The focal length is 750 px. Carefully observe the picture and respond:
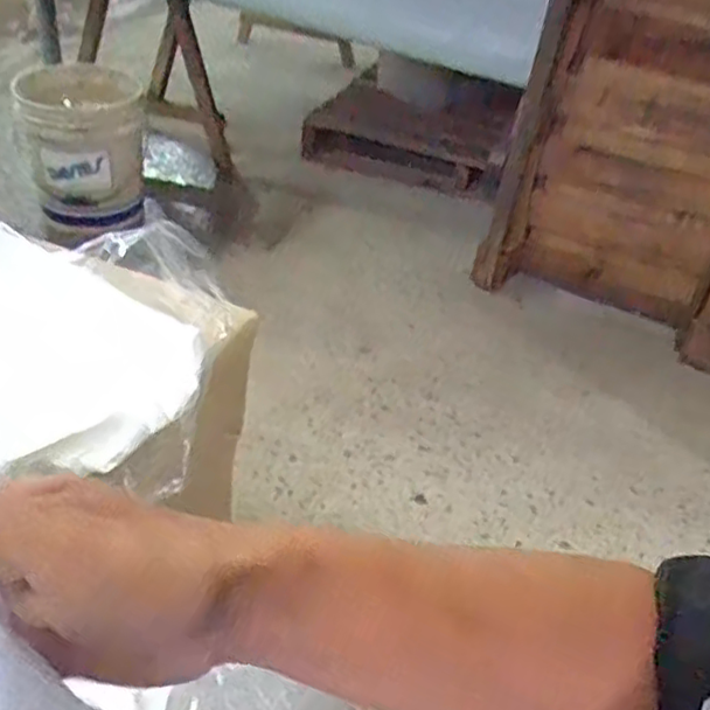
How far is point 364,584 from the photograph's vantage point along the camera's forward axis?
25.1cm

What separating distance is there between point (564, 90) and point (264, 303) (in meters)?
0.771

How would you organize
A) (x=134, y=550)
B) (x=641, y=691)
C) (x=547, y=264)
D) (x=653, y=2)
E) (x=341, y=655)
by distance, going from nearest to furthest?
1. (x=134, y=550)
2. (x=341, y=655)
3. (x=641, y=691)
4. (x=653, y=2)
5. (x=547, y=264)

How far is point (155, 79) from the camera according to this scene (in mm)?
2136

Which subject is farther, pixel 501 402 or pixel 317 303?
pixel 317 303

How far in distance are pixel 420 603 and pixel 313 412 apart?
1.174 metres

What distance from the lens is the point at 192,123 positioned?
7.037 ft

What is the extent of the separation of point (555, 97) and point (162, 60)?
111.8cm

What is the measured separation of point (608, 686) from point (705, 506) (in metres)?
1.244

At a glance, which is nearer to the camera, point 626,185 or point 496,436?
point 496,436

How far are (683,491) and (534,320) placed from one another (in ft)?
1.669

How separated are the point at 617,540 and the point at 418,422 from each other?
1.327 feet

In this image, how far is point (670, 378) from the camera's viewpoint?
1.652m

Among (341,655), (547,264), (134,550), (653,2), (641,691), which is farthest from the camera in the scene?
(547,264)

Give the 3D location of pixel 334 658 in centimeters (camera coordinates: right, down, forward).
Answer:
(-0.7, 10.0, 24.8)

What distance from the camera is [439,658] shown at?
25.9 cm

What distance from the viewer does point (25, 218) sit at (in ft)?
6.729

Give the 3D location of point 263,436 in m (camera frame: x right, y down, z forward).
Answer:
(-0.166, 0.147, 1.362)

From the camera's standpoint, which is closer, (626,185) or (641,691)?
(641,691)

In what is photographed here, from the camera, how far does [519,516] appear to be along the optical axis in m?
1.303

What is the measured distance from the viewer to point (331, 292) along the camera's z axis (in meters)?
1.714

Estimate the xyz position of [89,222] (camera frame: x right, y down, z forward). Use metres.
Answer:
(-0.632, -0.316, 1.783)

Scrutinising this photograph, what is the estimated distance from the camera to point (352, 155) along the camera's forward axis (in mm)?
2244
